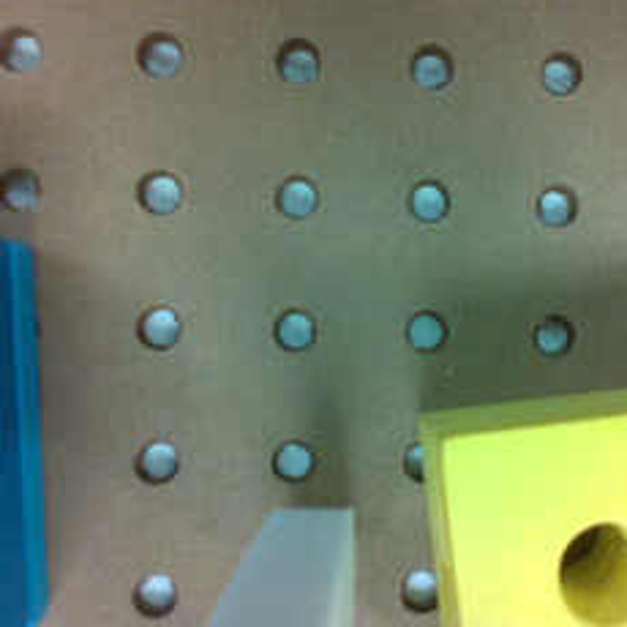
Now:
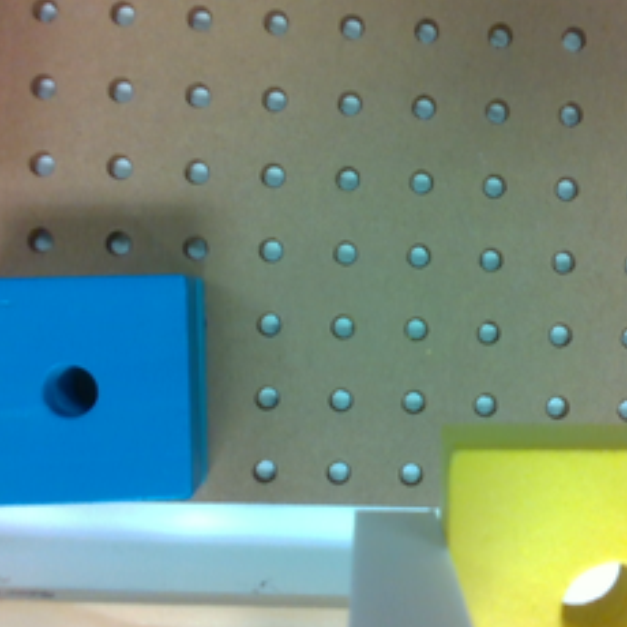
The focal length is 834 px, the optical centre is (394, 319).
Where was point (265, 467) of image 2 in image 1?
[157, 588]
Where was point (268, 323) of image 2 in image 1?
[160, 328]
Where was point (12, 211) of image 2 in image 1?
out of view
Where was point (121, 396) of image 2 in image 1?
out of view
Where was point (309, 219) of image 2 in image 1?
[230, 134]
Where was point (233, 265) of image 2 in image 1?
[89, 220]
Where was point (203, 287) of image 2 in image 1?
[31, 260]
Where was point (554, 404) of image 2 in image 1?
out of view
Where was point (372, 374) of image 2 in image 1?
[349, 414]
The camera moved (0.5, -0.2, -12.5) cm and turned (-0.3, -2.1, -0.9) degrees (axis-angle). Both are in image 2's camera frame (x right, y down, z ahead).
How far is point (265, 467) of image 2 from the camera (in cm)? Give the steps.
Match in image 1: (157, 588)
Lens distortion: small
Corrected for the turn = (157, 588) rotated by (0.3, 2.1, 0.9) degrees = (186, 577)
Disparity in y = 577 - 467 = 110 px
Pixels from centre = 577 - 319 = 258 px
Depth = (focal length * move down - pixels from centre * move ahead) / disparity = (834 * (-0.2) - 258 * (-12.5)) / 110 = (-166.8 - (-3225)) / 110 = 3058.2 / 110 = 27.8 cm
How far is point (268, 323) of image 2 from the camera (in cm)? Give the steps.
Match in image 1: (160, 328)
Lens distortion: small
Corrected for the turn = (160, 328) rotated by (0.3, 2.1, 0.9) degrees = (193, 320)
Disparity in x = 193 - 268 = -75 px
Pixels from centre = 193 - 394 = -201 px
Depth = (focal length * move right - pixels from centre * move ahead) / disparity = (834 * 0.5 - (-201) * (-12.5)) / (-75) = (417 - 2512.5) / (-75) = -2095.5 / (-75) = 27.9 cm
